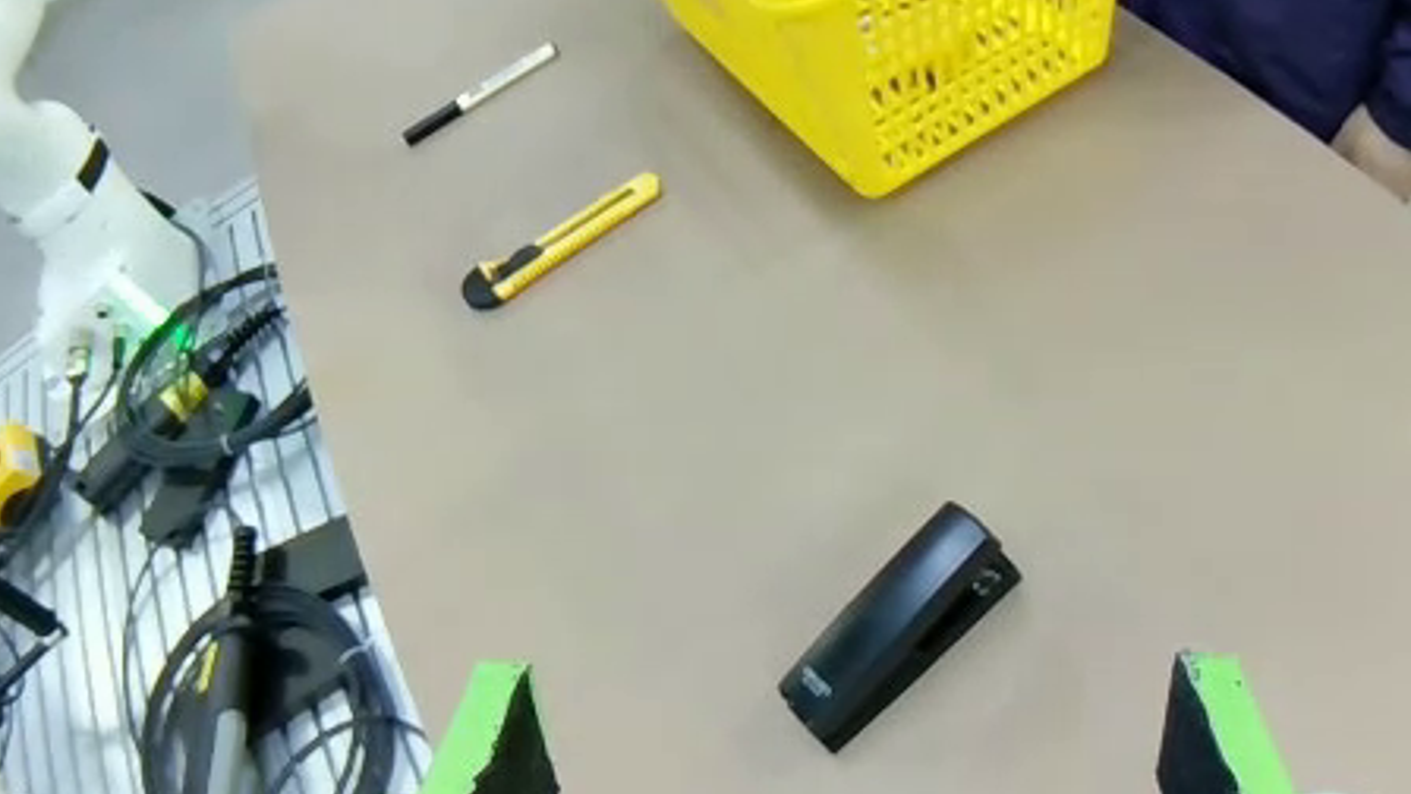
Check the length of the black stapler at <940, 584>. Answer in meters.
0.113 m

